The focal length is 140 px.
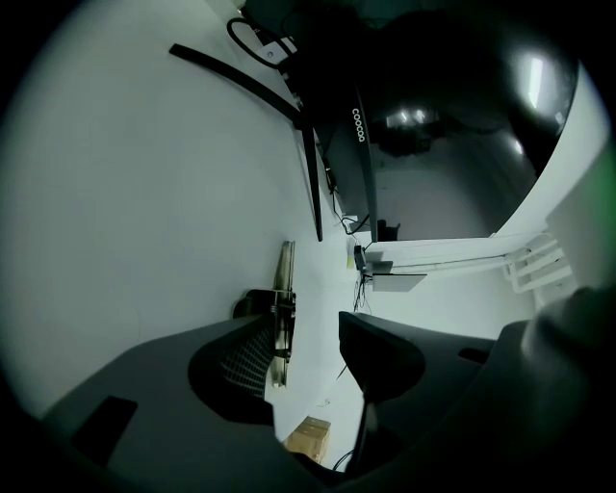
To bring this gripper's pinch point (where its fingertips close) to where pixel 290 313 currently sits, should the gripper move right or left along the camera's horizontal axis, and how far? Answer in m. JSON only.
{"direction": "left", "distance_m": 0.021}

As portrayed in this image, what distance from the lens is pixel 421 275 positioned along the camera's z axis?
77.7cm

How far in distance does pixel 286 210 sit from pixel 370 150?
14.2 centimetres

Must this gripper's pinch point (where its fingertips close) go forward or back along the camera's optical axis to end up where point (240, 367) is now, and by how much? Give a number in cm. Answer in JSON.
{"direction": "back", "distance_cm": 5.9}

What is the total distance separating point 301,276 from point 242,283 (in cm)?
11.2

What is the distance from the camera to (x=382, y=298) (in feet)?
5.012

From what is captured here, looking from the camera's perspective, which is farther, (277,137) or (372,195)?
(372,195)

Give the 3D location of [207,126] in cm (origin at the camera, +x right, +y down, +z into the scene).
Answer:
(-7.5, -9.0, 7.9)

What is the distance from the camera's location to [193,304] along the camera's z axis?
76mm

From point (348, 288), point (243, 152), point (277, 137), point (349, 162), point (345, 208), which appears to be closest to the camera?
point (243, 152)

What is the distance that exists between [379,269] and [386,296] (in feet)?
2.470

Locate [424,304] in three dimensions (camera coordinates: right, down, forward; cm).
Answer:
(132.1, 66.3, 129.7)

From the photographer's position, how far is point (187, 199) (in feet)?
0.242

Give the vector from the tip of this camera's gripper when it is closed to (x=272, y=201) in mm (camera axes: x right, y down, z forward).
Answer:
(-46, -103, 47)

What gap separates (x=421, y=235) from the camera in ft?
1.038

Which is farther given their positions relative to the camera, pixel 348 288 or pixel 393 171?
pixel 348 288

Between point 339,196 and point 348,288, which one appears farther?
point 348,288

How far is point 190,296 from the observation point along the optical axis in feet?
0.244

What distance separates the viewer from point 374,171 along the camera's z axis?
199mm

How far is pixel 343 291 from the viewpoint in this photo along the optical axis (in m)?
0.502

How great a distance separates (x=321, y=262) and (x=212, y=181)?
0.814 ft

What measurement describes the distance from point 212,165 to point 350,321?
141 millimetres

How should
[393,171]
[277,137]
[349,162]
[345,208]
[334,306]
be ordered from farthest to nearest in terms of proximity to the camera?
[345,208] → [334,306] → [349,162] → [393,171] → [277,137]

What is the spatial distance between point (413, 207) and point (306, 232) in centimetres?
21.5

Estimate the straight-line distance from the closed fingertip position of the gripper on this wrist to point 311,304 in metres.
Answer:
0.145

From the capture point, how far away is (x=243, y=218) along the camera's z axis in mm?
119

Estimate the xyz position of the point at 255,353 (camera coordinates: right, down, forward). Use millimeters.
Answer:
(-29, 61, 68)
